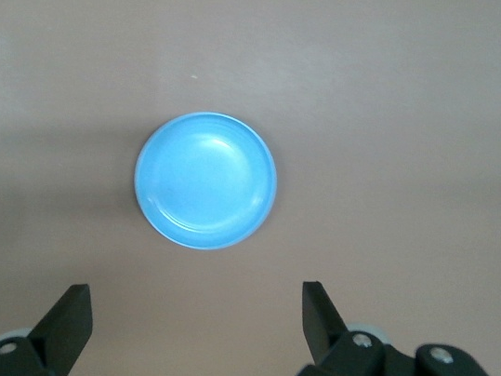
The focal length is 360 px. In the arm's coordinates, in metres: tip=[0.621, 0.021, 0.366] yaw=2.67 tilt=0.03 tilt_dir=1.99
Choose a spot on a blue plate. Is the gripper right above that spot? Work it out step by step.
Blue plate: pixel (204, 180)
Spot straight below the gripper: (205, 165)
Offset right in the image ≈ -0.001 m
Offset up in the image ≈ -0.021 m
Image right, in the arm's axes = (cos(yaw), sin(yaw)) = (cos(2.67), sin(2.67)) = (-0.891, 0.454)
Image up, in the arm's axes = (-sin(yaw), cos(yaw)) = (-0.454, -0.891)
Move = offset right × image right + offset up × image up = -0.001 × (-0.891, 0.454) + (-0.021) × (-0.454, -0.891) = (0.010, 0.018) m
Goal = tip + move = (0.621, 0.021) + (0.010, 0.018) = (0.631, 0.039) m
Distance to move = √(0.010² + 0.018²) = 0.021 m
Lined up (within 0.02 m)? 0.021 ≥ 0.02, so no
